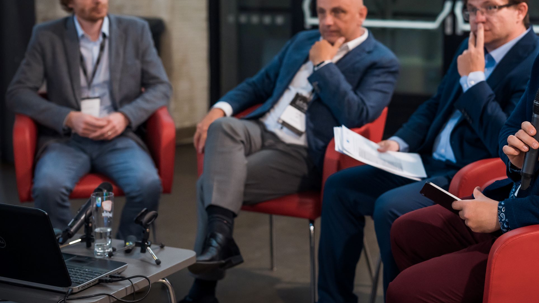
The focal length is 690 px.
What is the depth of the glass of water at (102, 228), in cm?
218.4
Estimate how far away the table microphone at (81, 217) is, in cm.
218.8
